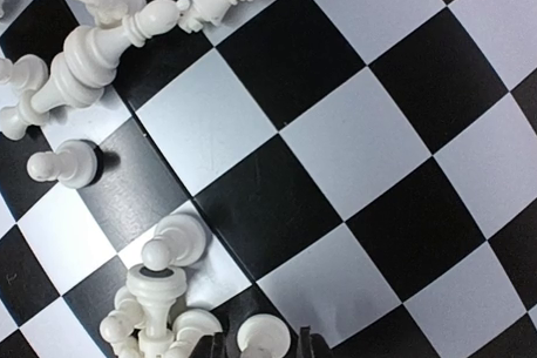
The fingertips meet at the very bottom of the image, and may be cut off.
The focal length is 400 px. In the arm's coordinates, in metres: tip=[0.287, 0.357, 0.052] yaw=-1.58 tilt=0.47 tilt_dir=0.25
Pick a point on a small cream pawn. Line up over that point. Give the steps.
Small cream pawn: pixel (183, 234)
Going straight down, the gripper lands at: (269, 324)
Gap right in the image ~ -0.023 m
Gap up in the image ~ 0.028 m
Image right, in the arm's axes = (cos(yaw), sin(yaw)) = (cos(-1.58), sin(-1.58)) = (-0.009, -1.000)
Image up, in the arm's axes = (-sin(yaw), cos(yaw)) = (1.000, -0.009)
Move = gap right * image right + gap up * image up = -0.023 * (-0.009, -1.000) + 0.028 * (1.000, -0.009) = (0.028, 0.023) m
New position = tip + move = (0.287, 0.357) + (0.028, 0.023) = (0.315, 0.380) m
Distance to move = sqrt(0.028**2 + 0.023**2) = 0.036 m
Lined up before the move (within 0.02 m)? 0.036 >= 0.02, so no
